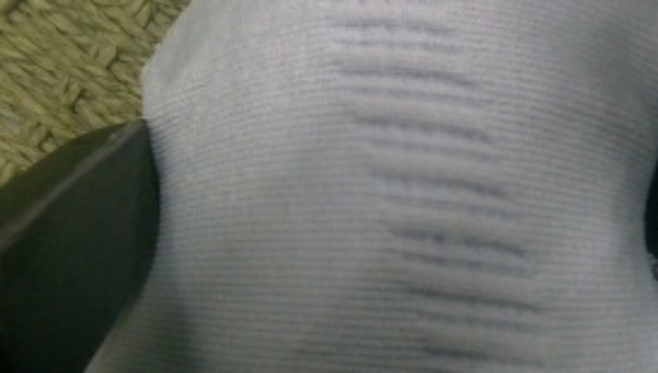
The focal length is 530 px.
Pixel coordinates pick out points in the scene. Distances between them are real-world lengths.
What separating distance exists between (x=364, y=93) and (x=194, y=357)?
4.6 cm

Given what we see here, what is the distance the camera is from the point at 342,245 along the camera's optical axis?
7.1 cm

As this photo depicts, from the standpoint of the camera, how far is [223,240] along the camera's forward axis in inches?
3.08

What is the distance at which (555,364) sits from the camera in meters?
0.069

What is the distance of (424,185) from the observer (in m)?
0.069

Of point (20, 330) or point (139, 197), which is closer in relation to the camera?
point (20, 330)

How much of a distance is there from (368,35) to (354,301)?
0.036m

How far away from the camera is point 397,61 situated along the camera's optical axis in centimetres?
7.0

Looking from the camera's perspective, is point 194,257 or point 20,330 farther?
point 194,257

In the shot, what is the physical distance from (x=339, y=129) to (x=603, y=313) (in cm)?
4.5

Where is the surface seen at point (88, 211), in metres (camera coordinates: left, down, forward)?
(0.031, 0.003, 0.071)

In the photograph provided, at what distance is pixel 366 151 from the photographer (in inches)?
2.79

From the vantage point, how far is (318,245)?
72 mm

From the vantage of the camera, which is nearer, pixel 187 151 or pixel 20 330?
pixel 20 330

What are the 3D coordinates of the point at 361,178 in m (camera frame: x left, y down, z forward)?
(-0.004, -0.001, 0.071)

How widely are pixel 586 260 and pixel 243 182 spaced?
0.050 meters

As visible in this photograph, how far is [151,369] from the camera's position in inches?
3.23

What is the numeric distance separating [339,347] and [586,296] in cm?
3.5

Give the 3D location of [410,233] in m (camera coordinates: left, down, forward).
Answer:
(-0.011, 0.006, 0.069)

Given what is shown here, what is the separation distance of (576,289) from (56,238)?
6.8cm

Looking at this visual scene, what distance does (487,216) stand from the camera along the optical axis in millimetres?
69
